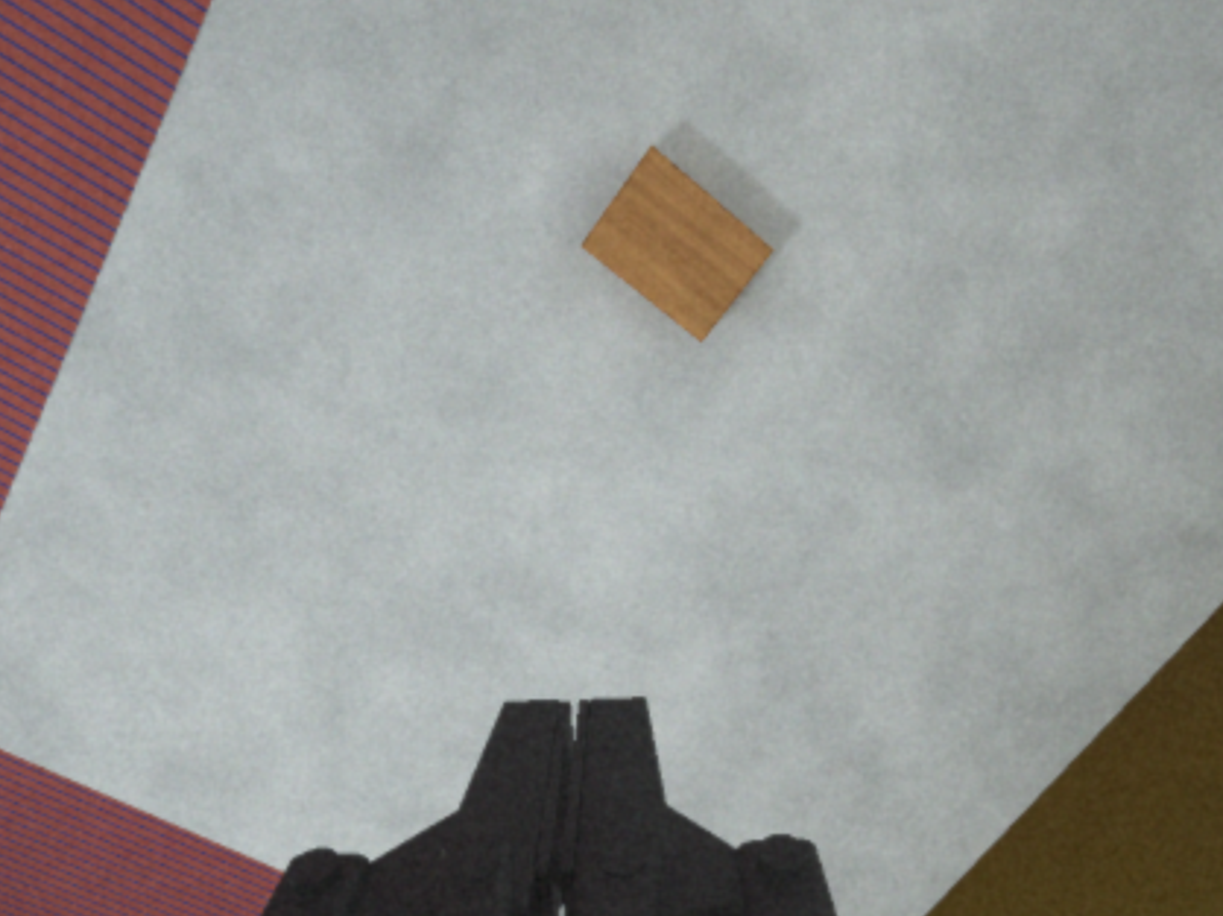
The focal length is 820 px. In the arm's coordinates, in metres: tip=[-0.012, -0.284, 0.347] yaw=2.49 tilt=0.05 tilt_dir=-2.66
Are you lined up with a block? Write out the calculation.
Block: pixel (677, 244)
Where the gripper would land: (609, 364)
Gap right in the image ≈ 0.032 m
Gap up in the image ≈ 0.056 m
Image right, in the arm's axes = (cos(yaw), sin(yaw)) = (cos(2.49), sin(2.49)) = (-0.795, 0.606)
Image up, in the arm's axes = (-sin(yaw), cos(yaw)) = (-0.606, -0.795)
Move = gap right * image right + gap up * image up = 0.032 * (-0.795, 0.606) + 0.056 * (-0.606, -0.795) = (-0.059, -0.025) m
Goal = tip + move = (-0.012, -0.284) + (-0.059, -0.025) = (-0.071, -0.309) m
Length of the move = sqrt((-0.059)^2 + (-0.025)^2) = 0.064 m
Lined up (within 0.02 m)? 0.064 >= 0.02, so no
